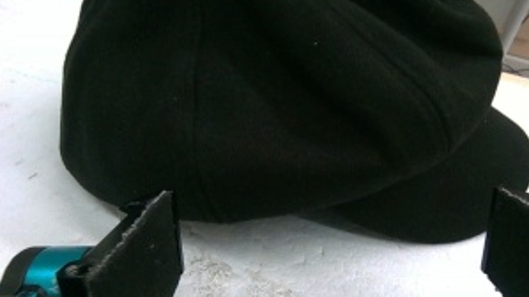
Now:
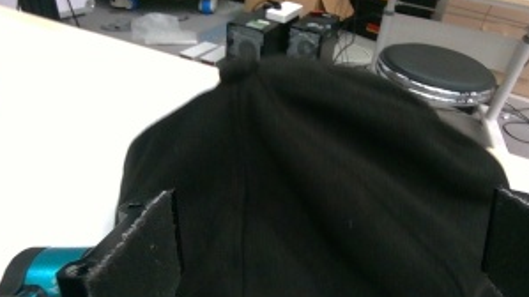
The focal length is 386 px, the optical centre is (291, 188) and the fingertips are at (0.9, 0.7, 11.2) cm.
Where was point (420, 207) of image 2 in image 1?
[396, 35]
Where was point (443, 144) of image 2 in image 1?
out of view
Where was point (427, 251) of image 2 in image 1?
[404, 76]
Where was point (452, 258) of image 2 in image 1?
[433, 86]
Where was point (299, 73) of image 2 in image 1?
out of view
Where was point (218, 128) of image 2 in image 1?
out of view
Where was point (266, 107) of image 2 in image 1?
out of view
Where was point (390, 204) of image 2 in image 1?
[361, 28]
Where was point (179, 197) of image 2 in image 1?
[127, 39]
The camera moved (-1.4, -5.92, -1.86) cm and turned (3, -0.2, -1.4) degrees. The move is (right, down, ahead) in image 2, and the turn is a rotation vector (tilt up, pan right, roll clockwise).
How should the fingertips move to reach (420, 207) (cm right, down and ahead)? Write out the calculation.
Same point in image 1: (396, 35)
Lens distortion: small
Without the rotation = (396, 35) rotated by (-3, 0.2, 1.4) degrees = (399, 60)
Parallax in y = 60 - 207 = -147 px
Pixels from centre = 60 - 188 = -128 px
Depth = (focal length * move down - pixels from centre * move ahead) / parallax = (386 * (-5.92) - (-128) * (-1.86)) / (-147) = (-2285.12 - 238.08) / (-147) = -2523.2 / (-147) = 17.2 cm
Right of the camera = (x - centre x) * depth / focal length = (420 - 291) * 17.2 / 386 = 5.7 cm
Down from the camera = (y - centre y) * depth / focal length = (207 - 188) * 17.2 / 386 = 0.8 cm
From the fingertips = (right, down, depth) - fingertips = (5.7, 0.8, 17.2) - (0.9, 0.7, 11.2) = (4.8, 0.1, 6.0) cm
Is that point where the fingertips would close? no
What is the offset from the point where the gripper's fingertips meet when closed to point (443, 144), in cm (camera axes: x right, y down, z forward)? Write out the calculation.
Same point in image 1: out of view, so can't triangulate
Estimated depth: about 19.7 cm
Right of the camera = (x - centre x) * depth / focal length = (443 - 291) * 19.7 / 386 = 7.8 cm
Down from the camera = (y - centre y) * depth / focal length = (144 - 188) * 19.7 / 386 = -2.2 cm
From the fingertips = (right, down, depth) - fingertips = (7.8, -2.2, 19.7) - (0.9, 0.7, 11.2) = (6.9, -2.9, 8.5) cm
Is that point where the fingertips would close? no
